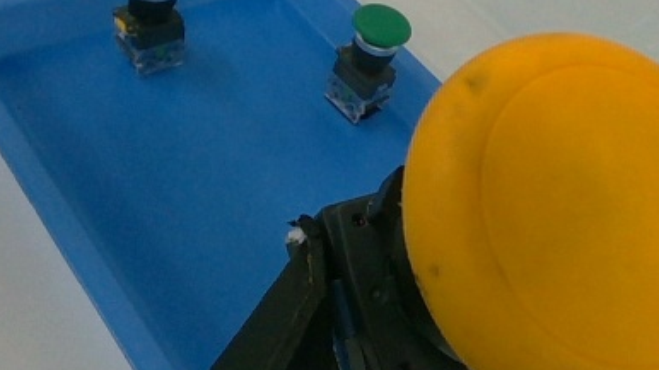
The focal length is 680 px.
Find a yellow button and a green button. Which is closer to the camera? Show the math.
Yellow button: pixel (584, 229), depth ≈ 6.2 cm
Green button: pixel (379, 24), depth ≈ 42.2 cm
Comparison: 6.2 < 42.2
Closer: yellow button
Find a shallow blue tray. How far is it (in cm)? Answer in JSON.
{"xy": [168, 178], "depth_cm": 38.6}
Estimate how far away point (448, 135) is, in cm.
6.5
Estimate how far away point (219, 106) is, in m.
0.436
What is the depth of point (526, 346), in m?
0.060
